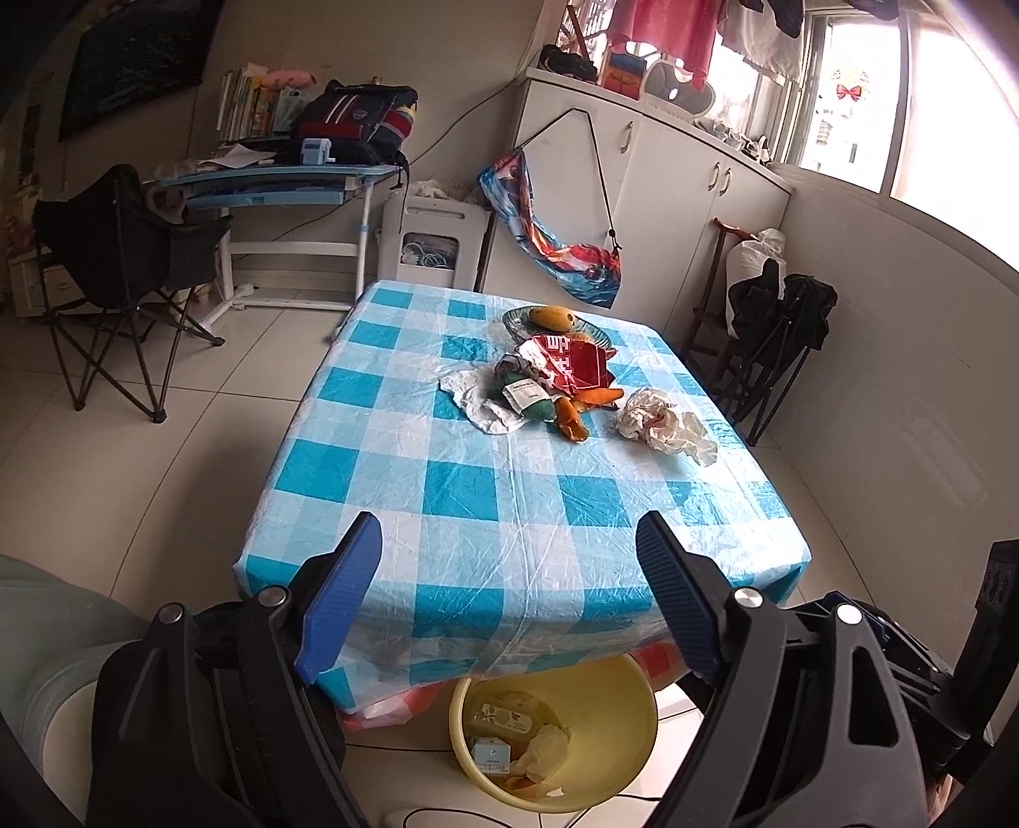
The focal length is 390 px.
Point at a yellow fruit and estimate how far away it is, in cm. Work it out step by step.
Position in the image: (553, 317)
Opposite edges: (529, 319), (576, 319)
Apparent span = 576 − 529 = 47 px
Real span ≈ 6.7 cm
Distance = focal length × real span ÷ apparent span = 390 × 6.7 ÷ 47 = 55.6 cm
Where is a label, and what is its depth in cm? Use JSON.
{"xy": [525, 392], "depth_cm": 37.3}
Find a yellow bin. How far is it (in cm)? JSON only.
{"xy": [603, 700], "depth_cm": 40.1}
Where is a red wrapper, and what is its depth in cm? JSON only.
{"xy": [560, 357], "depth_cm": 43.9}
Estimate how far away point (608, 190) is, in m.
1.175
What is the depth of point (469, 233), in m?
1.232
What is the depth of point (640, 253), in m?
1.338
